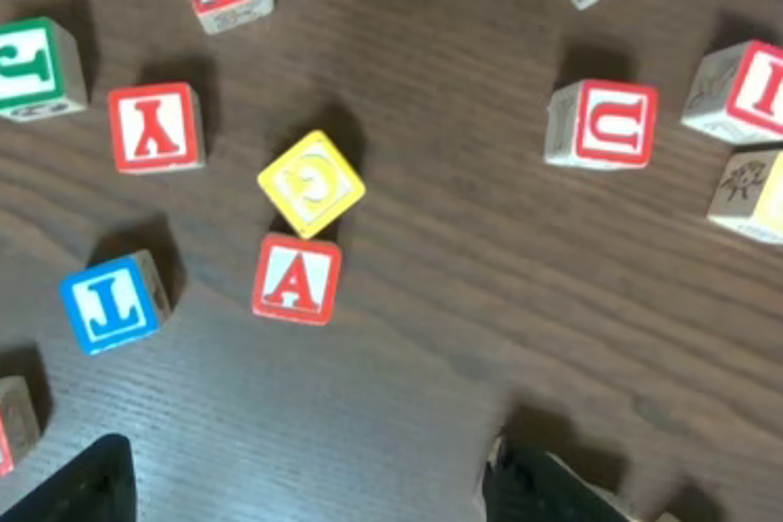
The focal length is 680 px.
Input: Keeping the plain yellow-faced cube at [777, 193] where it is, which way must the blue block at [105, 293] be moved to reach it, right or left?
Output: right
Input: Toward the blue block at [105, 293] in the image: is the plain yellow-faced cube at [777, 193] moved up or down?
Output: down
Input: If the gripper moves 9cm straight forward, do its fingertips overshoot the position level with the blue block at [105, 293]? Yes or no?
Output: no
